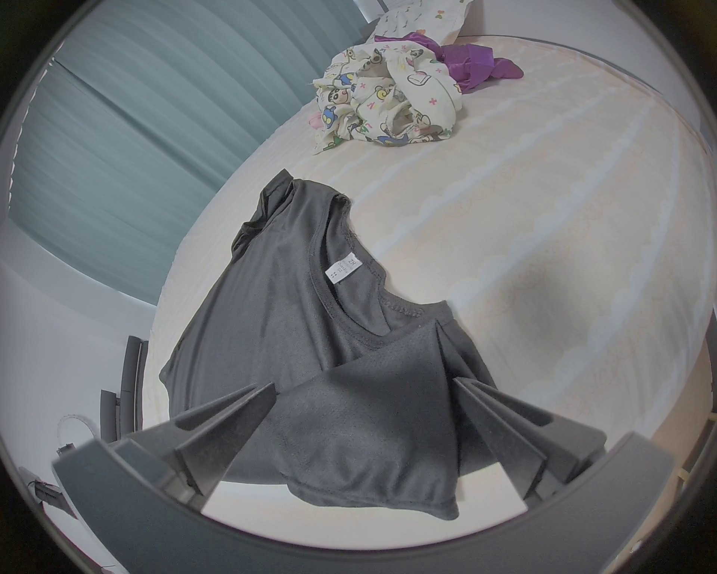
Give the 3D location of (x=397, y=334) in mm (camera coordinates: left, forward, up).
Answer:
(-25, 121, -31)

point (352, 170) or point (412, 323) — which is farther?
point (352, 170)

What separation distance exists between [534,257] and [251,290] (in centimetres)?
29.6

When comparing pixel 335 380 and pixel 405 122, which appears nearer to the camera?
pixel 335 380

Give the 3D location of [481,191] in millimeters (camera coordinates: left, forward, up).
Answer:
(-105, 136, 80)

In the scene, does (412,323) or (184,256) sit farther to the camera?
(184,256)

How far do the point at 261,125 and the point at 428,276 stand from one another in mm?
1577

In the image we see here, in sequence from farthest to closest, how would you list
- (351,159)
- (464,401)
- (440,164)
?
1. (351,159)
2. (440,164)
3. (464,401)

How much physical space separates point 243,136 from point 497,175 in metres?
1.582

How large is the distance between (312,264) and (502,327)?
163 mm

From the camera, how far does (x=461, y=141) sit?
169mm

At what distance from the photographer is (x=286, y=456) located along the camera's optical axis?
0.408ft

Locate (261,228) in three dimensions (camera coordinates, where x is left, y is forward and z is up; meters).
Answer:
(0.161, 0.293, 0.097)

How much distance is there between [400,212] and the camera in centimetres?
17.1

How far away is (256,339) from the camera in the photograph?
199mm

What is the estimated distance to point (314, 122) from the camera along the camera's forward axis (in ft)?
1.099

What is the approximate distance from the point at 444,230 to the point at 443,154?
106mm

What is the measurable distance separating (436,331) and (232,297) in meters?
0.287

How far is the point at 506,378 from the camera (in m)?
0.086

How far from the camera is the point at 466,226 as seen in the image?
5.24 inches

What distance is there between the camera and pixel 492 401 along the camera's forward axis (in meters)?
0.061

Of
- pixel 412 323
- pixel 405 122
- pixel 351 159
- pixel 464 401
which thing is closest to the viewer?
pixel 464 401

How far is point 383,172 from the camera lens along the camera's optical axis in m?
0.207
